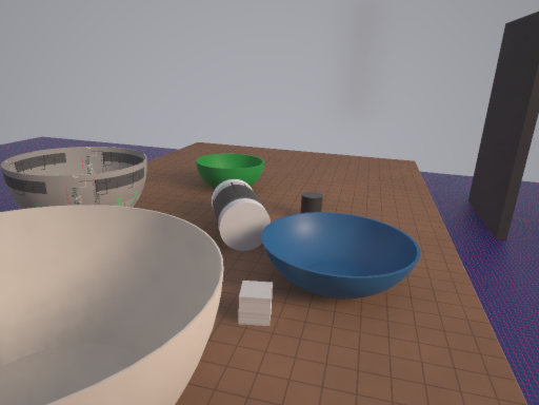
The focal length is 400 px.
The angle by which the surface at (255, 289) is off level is 0°.
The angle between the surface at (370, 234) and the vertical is 31°.
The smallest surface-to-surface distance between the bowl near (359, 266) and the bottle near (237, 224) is 1.8 cm.
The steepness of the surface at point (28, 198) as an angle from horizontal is 76°.
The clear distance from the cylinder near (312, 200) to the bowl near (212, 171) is 11.4 cm.
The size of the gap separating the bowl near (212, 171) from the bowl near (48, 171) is 12.0 cm.
